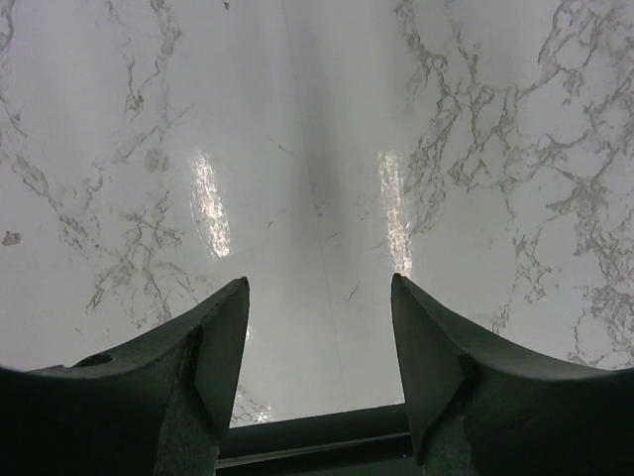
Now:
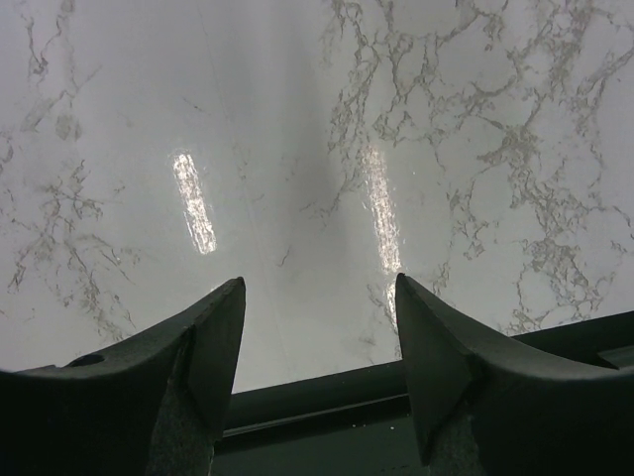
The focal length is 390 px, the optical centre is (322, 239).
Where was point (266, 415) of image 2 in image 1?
[320, 440]
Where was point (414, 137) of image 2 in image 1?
[487, 184]
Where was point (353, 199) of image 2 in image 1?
[423, 241]
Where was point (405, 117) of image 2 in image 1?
[480, 165]
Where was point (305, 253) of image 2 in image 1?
[373, 289]
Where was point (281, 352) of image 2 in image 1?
[341, 382]
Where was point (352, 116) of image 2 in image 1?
[429, 162]
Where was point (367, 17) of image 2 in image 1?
[451, 68]
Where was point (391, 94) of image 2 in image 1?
[469, 142]
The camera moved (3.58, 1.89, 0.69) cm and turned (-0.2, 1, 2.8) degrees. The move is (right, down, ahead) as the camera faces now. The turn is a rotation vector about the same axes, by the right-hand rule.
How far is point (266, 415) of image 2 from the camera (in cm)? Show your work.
In image 1: (320, 440)
Lens distortion: small
Without the rotation = (320, 440) rotated by (0.2, -1, -2.8) degrees = (323, 438)
Shift in x = 323 - 266 = 57 px
Pixels from centre = 323 - 322 = 1 px
Depth = (focal length · move right - pixels from centre · move ahead) / shift = (390 · 3.58 - 1 · 0.69) / 57 = (1396.2 - 0.69) / 57 = 1395.51 / 57 = 24.5 cm
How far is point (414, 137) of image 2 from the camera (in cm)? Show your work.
In image 1: (487, 184)
Lens distortion: small
Without the rotation = (487, 184) rotated by (0.2, -1, -2.8) degrees = (476, 175)
Shift in x = 476 - 414 = 62 px
Pixels from centre = 476 - 322 = 154 px
Depth = (focal length · move right - pixels from centre · move ahead) / shift = (390 · 3.58 - 154 · 0.69) / 62 = (1396.2 - 106.26) / 62 = 1289.94 / 62 = 20.8 cm
